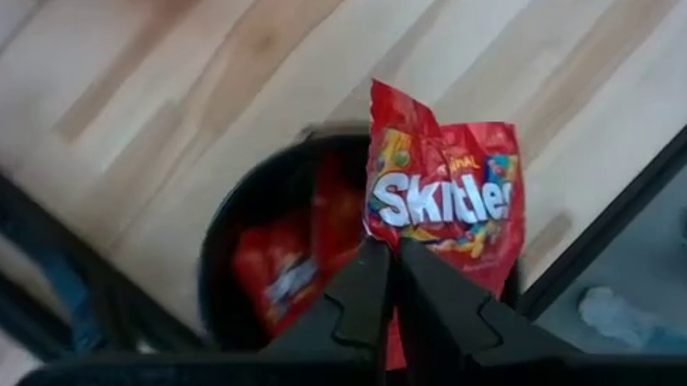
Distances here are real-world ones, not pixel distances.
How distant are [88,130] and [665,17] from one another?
0.399 m

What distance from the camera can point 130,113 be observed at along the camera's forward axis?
0.307 meters

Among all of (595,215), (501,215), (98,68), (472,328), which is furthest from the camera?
(595,215)

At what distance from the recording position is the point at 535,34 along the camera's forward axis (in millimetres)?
302

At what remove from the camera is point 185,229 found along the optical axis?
0.320m

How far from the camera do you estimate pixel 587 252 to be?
0.326m

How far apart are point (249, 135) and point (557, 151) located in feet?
0.699

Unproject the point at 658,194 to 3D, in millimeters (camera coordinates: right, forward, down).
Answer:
(229, 327, 1)

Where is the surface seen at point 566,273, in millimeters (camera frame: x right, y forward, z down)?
(161, 328, 58)

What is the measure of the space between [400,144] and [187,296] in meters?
0.264

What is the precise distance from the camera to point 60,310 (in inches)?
12.65

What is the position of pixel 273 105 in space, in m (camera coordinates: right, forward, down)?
(-0.047, 0.307, -0.059)

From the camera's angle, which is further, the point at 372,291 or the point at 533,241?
the point at 533,241

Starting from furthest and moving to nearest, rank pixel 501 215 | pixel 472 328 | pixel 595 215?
pixel 595 215 → pixel 501 215 → pixel 472 328

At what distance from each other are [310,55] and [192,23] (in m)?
0.080

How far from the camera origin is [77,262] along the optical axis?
11.59 inches

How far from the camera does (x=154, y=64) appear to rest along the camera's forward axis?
0.990ft

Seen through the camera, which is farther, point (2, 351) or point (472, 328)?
point (2, 351)

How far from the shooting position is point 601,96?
309 millimetres

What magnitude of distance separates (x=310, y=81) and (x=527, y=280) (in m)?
0.209

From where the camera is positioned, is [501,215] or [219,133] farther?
[219,133]

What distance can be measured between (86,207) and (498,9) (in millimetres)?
310

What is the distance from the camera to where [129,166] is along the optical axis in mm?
312
